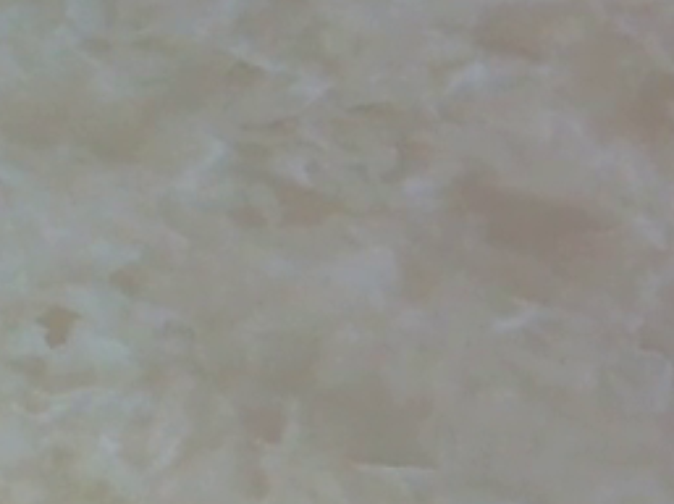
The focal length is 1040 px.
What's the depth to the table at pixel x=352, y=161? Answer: The depth of the table at pixel x=352, y=161 is 14.0 inches.
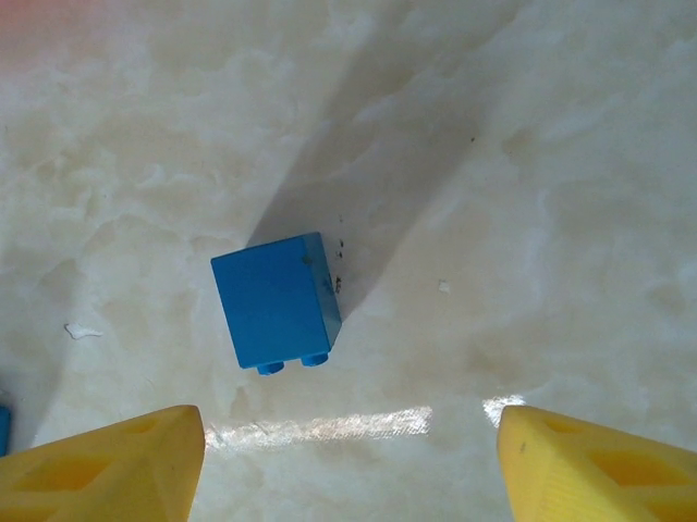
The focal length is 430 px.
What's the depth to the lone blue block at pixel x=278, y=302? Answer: The depth of the lone blue block at pixel x=278, y=302 is 5.5 inches.
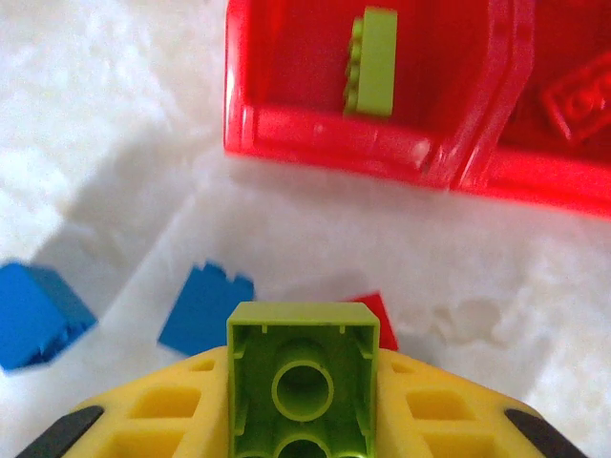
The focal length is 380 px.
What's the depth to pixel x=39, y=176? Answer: The depth of pixel x=39, y=176 is 8.3 inches.
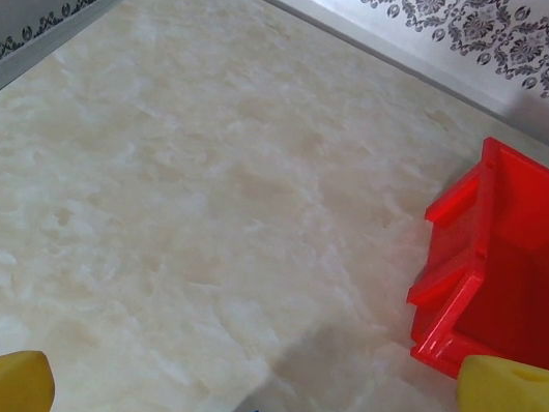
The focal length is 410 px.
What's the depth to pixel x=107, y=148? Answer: The depth of pixel x=107, y=148 is 12.3 inches.
